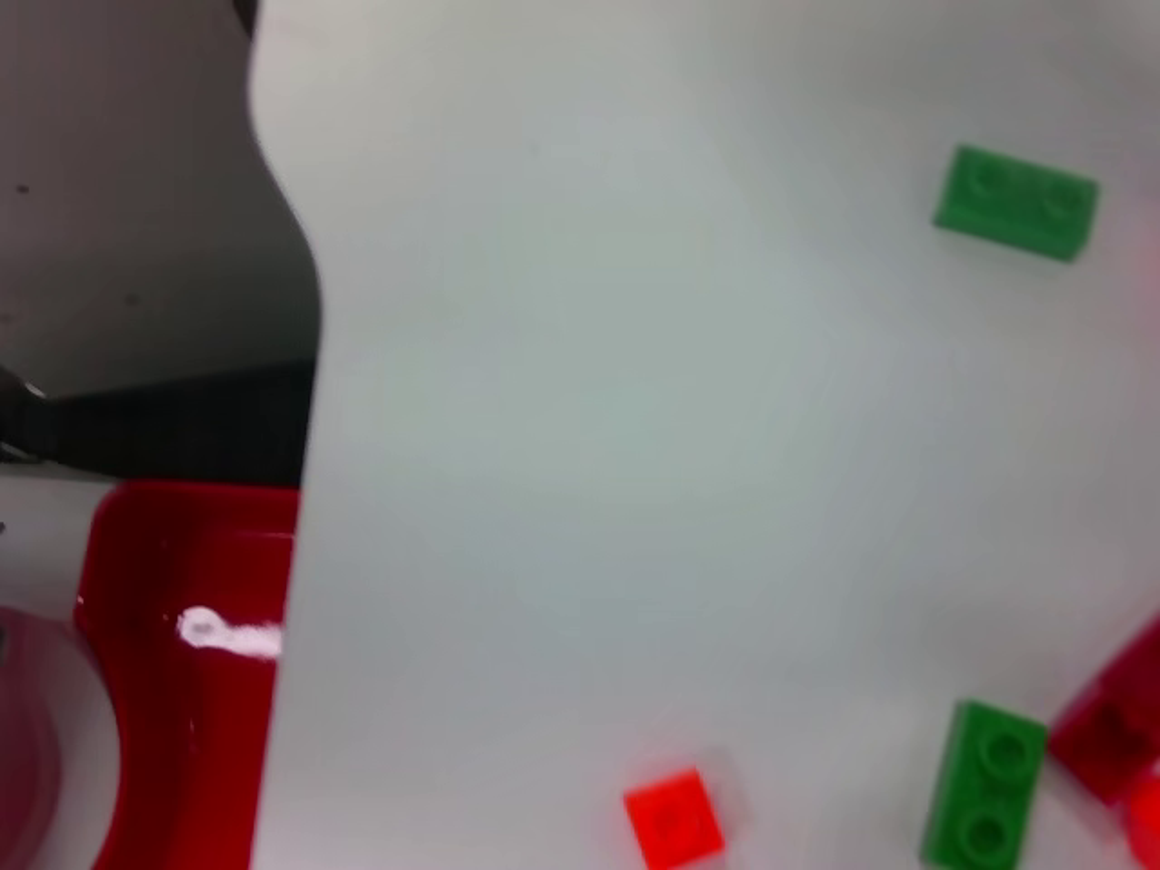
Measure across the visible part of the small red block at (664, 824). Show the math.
Real span ≈ 1.5 cm
Endpoints: (636, 835), (711, 808)
Span in pixels = sqrt((711 - 636)^2 + (835 - 808)^2) = 80 px
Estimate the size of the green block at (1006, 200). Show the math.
Real span ≈ 3.1 cm
Endpoints: (947, 184), (1092, 224)
Span in pixels = sqrt((1092 - 947)^2 + (224 - 184)^2) = 150 px
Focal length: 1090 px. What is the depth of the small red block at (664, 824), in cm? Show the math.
Distance from the camera = focal length * real span / span in pixels = 1090 * 1.5 / 80 = 20.4 cm
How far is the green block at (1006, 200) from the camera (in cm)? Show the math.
Distance from the camera = focal length * real span / span in pixels = 1090 * 3.1 / 150 = 22.5 cm
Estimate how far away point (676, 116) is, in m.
0.257
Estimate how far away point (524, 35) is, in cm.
26.4
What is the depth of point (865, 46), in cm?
25.9
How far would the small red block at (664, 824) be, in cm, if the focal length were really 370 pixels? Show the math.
Distance from the camera = focal length * real span / span in pixels = 370 * 1.5 / 80 = 6.9 cm
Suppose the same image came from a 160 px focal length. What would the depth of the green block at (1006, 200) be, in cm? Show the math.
Distance from the camera = focal length * real span / span in pixels = 160 * 3.1 / 150 = 3.3 cm
